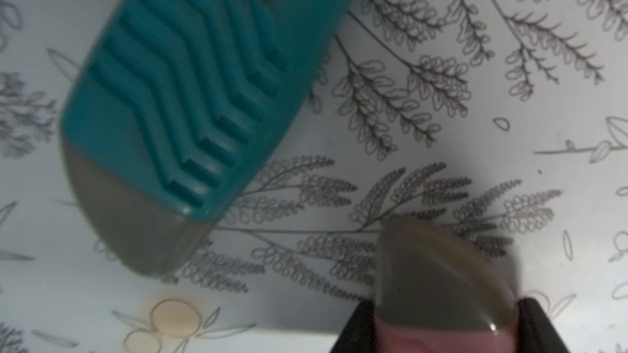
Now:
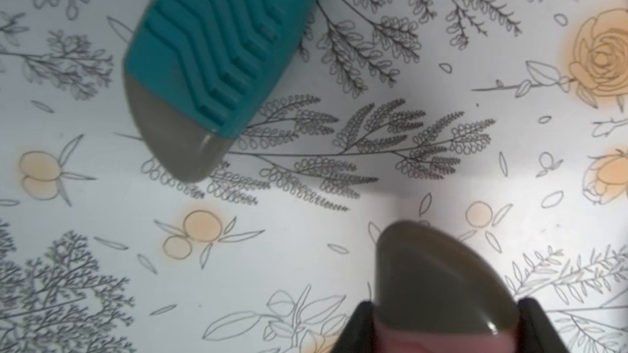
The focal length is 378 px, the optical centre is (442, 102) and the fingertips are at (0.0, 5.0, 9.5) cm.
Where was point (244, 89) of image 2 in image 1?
[231, 159]
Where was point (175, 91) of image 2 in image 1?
[133, 163]
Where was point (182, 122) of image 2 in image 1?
[142, 202]
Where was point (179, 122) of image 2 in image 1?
[139, 203]
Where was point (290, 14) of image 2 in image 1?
[298, 56]
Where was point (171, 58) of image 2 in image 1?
[128, 117]
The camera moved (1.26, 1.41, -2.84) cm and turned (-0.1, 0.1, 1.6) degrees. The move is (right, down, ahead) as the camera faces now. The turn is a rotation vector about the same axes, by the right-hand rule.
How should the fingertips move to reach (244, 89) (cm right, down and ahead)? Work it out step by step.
In image 1: (231, 159)
Lens distortion: small
Without the rotation = (231, 159) rotated by (0.1, -0.1, -1.6) degrees = (232, 164)
Parallax in y = 164 − 89 = 75 px
Pixels from centre = 164 − 102 = 62 px
Depth = (focal length × move down − pixels from centre × move ahead) ÷ parallax = (378 × 1.41 − 62 × (-2.84)) ÷ 75 = (532.98 − (-176.08)) ÷ 75 = 709.06 ÷ 75 = 9.5 cm
Right of the camera = (x − centre x) × depth ÷ focal length = (244 − 442) × 9.5 ÷ 378 = -5.0 cm
Down from the camera = (y − centre y) × depth ÷ focal length = (89 − 102) × 9.5 ÷ 378 = -0.3 cm
Offset = (right, down, depth) − fingertips = (-5.0, -0.3, 9.5) − (0.0, 5.0, 9.5) = (-5.0, -5.3, 0.0) cm
If I closed now, would that point be between the fingertips? no
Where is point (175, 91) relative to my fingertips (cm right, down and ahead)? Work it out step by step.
In image 1: (133, 163)
Lens distortion: small
Without the rotation = (133, 163) rotated by (0.1, -0.1, -1.6) degrees = (134, 171)
Parallax in y = 171 − 91 = 80 px
Pixels from centre = 171 − 102 = 69 px
Depth = (focal length × move down − pixels from centre × move ahead) ÷ parallax = (378 × 1.41 − 69 × (-2.84)) ÷ 80 = (532.98 − (-195.96)) ÷ 80 = 728.94 ÷ 80 = 9.1 cm
Right of the camera = (x − centre x) × depth ÷ focal length = (175 − 442) × 9.1 ÷ 378 = -6.4 cm
Down from the camera = (y − centre y) × depth ÷ focal length = (91 − 102) × 9.1 ÷ 378 = -0.3 cm
Offset = (right, down, depth) − fingertips = (-6.4, -0.3, 9.1) − (0.0, 5.0, 9.5) = (-6.4, -5.3, -0.4) cm
If I closed now, would that point be between the fingertips? no
